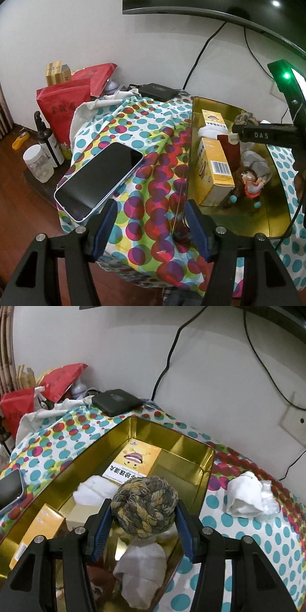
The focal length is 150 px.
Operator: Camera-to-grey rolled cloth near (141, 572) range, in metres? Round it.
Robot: 0.10
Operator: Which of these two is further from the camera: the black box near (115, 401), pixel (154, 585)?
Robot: black box near (115, 401)
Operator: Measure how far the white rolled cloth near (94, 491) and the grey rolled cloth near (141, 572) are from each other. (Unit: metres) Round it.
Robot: 0.09
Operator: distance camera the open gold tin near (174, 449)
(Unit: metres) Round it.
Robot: 0.25
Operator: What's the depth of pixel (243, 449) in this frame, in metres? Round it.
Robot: 0.30
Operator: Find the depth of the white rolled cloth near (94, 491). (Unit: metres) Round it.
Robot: 0.14
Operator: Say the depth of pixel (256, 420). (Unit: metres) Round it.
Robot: 0.25
